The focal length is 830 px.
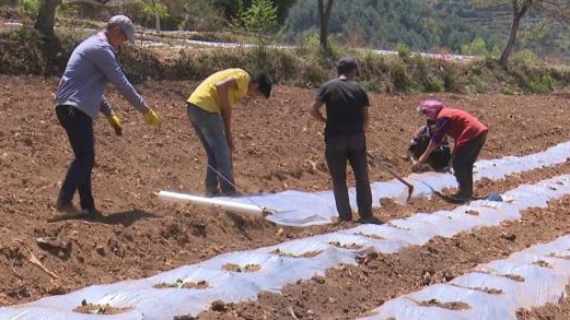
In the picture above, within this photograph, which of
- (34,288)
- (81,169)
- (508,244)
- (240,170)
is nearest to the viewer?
(34,288)

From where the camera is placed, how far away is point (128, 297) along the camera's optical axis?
4212mm

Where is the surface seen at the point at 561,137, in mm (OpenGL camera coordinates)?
(4901, 407, -14681)

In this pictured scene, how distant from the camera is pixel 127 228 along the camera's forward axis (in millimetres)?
5817

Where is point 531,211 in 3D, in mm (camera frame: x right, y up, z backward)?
(2510, -524, -8463)

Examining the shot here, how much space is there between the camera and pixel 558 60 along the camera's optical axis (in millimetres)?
33457

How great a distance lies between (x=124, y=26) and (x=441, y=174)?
4.84 m

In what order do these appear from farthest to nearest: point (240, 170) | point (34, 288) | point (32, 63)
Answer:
point (32, 63) → point (240, 170) → point (34, 288)

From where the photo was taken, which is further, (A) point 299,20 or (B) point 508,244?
(A) point 299,20

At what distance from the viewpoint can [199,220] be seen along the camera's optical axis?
20.8 ft

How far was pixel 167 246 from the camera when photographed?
231 inches

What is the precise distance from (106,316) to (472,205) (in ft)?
16.5

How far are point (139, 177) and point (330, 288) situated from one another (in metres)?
3.21

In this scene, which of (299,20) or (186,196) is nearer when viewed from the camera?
(186,196)

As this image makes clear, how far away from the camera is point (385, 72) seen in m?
17.6

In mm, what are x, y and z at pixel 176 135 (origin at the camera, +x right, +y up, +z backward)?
(-1215, 270, -9316)

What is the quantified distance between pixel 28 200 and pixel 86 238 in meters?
1.13

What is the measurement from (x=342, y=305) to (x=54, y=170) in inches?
139

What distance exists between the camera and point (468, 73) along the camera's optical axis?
22229 mm

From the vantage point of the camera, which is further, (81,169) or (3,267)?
(81,169)

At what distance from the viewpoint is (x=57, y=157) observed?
303 inches

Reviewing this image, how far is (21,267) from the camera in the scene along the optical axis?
4.95 meters

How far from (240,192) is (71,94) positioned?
1.99 metres
